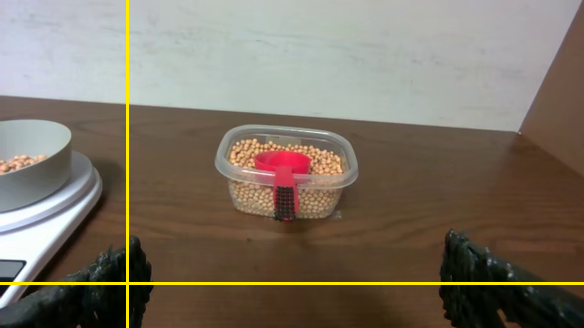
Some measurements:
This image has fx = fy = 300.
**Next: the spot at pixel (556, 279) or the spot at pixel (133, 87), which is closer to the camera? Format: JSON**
{"result": "spot at pixel (556, 279)"}

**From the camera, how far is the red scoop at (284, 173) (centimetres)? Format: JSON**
{"result_cm": 29.2}

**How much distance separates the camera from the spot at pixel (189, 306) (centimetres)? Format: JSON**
{"result_cm": 25.3}

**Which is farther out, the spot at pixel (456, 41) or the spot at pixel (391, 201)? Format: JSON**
{"result": "spot at pixel (456, 41)"}

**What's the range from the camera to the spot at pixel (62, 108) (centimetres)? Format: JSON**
{"result_cm": 57.6}

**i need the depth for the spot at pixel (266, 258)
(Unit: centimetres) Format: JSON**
{"result_cm": 30.3}

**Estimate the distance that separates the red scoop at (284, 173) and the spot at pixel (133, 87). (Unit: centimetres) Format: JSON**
{"result_cm": 43.9}

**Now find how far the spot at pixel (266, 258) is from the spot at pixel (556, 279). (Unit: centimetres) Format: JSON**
{"result_cm": 30.4}

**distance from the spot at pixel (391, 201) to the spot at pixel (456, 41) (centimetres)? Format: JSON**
{"result_cm": 37.5}

